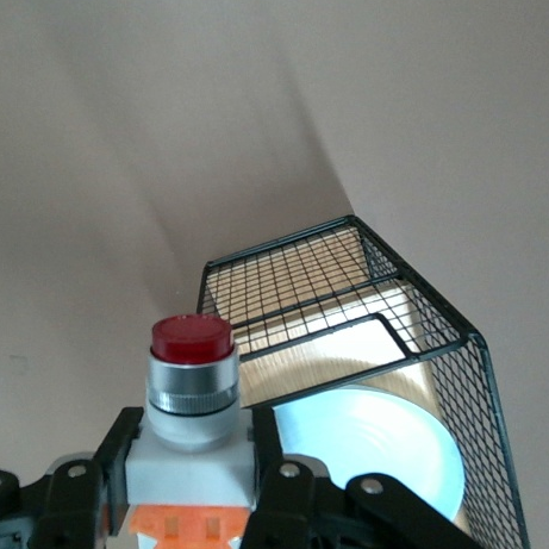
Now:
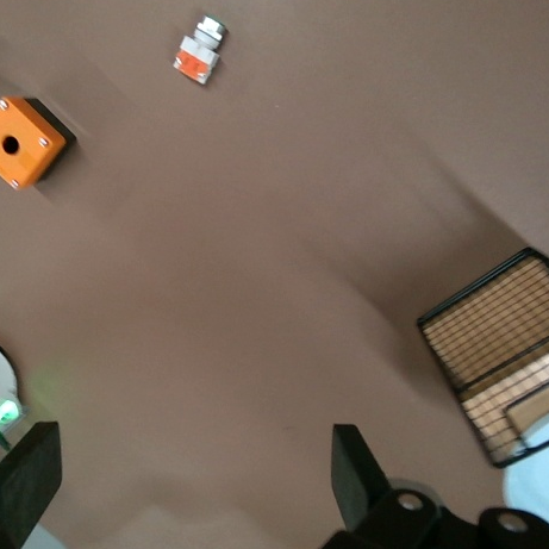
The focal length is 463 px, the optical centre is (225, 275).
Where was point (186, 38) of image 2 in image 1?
out of view
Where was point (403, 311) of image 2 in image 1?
[194, 246]
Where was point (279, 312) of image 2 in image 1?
[42, 196]
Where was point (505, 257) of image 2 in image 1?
[324, 218]
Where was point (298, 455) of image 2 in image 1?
[20, 395]
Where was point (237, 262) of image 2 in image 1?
[3, 106]
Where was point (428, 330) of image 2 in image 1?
[212, 275]
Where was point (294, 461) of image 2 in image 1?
[14, 402]
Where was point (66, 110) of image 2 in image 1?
out of view
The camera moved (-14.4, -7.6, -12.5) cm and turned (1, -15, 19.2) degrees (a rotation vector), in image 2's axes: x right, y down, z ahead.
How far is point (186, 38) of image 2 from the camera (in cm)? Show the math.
Match in image 1: out of view, so can't triangulate
Depth by eye ≈ 48.3 cm
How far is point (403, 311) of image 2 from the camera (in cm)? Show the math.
Match in image 1: (194, 246)
Lens distortion: small
With the camera's turn undone = (194, 246) rotated by (-1, 15, -19.2) degrees = (307, 245)
Parallax in x = 307 - 403 = -96 px
Pixels from centre = 307 - 225 = 82 px
Depth = (focal length × move right - pixels from centre × move ahead) / parallax = (463 × (-14.4) - 82 × (-12.5)) / (-96) = (-6667.2 - (-1025)) / (-96) = -5642.2 / (-96) = 58.8 cm
